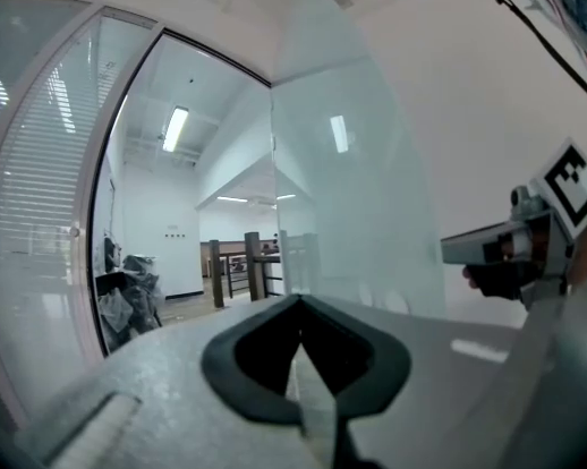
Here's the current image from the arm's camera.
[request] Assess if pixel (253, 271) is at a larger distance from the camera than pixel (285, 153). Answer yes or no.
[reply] yes
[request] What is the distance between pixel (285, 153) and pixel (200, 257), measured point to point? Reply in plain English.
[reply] As the crow flies, pixel (285, 153) to pixel (200, 257) is 3.48 meters.
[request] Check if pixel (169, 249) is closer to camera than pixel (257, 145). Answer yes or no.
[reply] no
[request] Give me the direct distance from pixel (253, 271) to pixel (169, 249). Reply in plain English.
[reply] The 3D distance between pixel (253, 271) and pixel (169, 249) comes to 2.48 meters.
